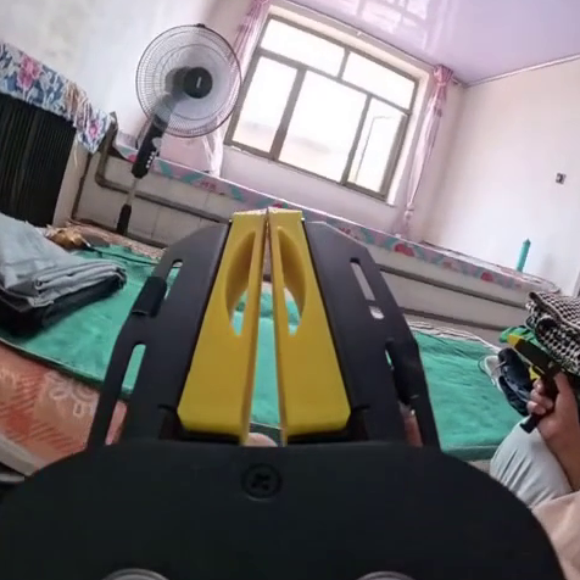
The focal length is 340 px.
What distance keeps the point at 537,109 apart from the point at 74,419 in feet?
16.627

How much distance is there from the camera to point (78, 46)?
111.5 centimetres

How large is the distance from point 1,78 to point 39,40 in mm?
417

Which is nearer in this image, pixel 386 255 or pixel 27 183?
pixel 27 183

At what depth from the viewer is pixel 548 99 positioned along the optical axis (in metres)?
3.094

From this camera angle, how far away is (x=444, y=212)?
4701 mm

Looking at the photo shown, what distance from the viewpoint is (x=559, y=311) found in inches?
41.20

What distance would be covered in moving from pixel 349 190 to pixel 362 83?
163.9 centimetres

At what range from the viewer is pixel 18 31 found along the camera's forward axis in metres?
0.692

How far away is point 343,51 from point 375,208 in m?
2.398

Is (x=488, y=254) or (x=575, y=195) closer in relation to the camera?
(x=575, y=195)

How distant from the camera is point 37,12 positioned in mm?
727

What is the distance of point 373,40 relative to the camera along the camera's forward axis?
402.7cm

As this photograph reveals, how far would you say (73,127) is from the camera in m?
1.197

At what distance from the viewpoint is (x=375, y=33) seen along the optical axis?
390.0 centimetres

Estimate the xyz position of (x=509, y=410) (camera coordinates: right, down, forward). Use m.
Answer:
(0.774, 0.457, 1.067)

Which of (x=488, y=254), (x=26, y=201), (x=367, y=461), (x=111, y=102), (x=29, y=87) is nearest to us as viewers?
(x=367, y=461)

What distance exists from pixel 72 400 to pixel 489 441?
974mm

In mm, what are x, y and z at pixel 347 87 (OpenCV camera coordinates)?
(881, -2884, 4341)

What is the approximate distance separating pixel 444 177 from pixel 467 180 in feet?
1.696

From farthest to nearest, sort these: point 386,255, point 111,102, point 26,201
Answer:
1. point 386,255
2. point 111,102
3. point 26,201

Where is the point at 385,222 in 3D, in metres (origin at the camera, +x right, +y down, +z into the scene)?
(1.442, -0.978, 4.967)

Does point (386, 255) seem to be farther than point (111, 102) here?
Yes
